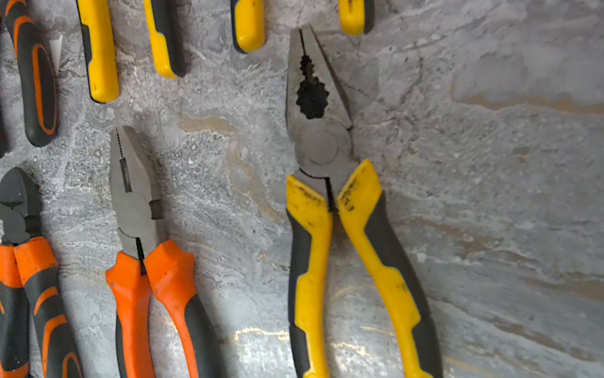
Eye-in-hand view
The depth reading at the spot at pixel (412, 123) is 18 cm.
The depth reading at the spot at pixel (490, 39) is 17 cm.
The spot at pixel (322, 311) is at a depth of 17 cm.
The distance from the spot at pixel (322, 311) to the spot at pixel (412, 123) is 8 cm.
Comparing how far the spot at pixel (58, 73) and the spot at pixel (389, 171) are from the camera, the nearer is the spot at pixel (389, 171).
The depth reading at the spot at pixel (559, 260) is 17 cm.
